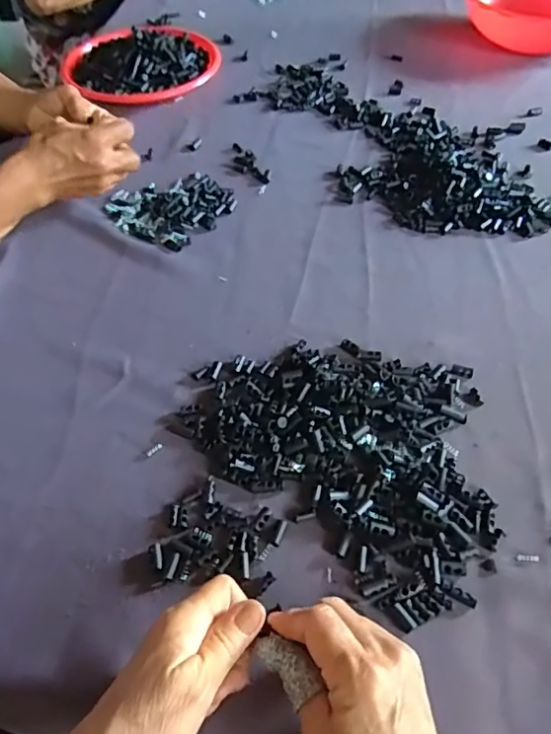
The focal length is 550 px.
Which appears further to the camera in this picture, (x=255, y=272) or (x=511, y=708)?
(x=255, y=272)

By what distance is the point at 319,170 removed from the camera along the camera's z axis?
2.254 ft

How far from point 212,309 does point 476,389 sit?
0.253 meters

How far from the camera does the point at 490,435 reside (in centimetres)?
44.5

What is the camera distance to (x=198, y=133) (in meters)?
0.749

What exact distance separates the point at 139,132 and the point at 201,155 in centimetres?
10.5

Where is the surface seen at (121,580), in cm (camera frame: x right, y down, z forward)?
(-10.5, 14.6, 37.9)

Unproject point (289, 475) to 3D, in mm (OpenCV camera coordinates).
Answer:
(11, 82, 419)

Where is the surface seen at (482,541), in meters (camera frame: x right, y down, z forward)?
(0.146, 0.123, 0.390)

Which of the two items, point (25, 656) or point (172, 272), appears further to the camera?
point (172, 272)

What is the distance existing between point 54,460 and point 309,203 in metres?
0.400

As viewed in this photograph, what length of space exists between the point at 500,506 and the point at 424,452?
66 mm

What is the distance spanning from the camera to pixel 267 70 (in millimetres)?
857

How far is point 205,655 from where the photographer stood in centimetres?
28.7

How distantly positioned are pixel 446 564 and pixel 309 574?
9.3 cm

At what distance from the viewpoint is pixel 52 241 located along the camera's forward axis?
0.606 metres

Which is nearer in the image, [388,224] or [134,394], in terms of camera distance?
[134,394]

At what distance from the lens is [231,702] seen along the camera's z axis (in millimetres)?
330

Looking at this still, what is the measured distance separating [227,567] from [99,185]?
1.357 ft

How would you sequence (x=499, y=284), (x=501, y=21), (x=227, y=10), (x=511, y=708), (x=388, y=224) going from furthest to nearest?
(x=227, y=10) → (x=501, y=21) → (x=388, y=224) → (x=499, y=284) → (x=511, y=708)

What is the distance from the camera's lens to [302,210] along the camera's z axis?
638 mm

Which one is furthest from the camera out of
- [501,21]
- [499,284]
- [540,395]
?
[501,21]

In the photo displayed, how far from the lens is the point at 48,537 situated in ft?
1.298
